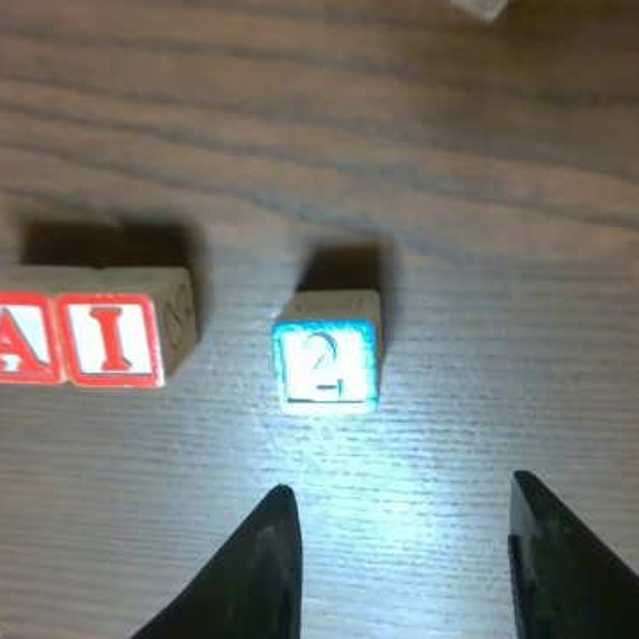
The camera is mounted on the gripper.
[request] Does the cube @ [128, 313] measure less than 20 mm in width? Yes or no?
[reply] No.
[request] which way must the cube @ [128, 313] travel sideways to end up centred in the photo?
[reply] Right.
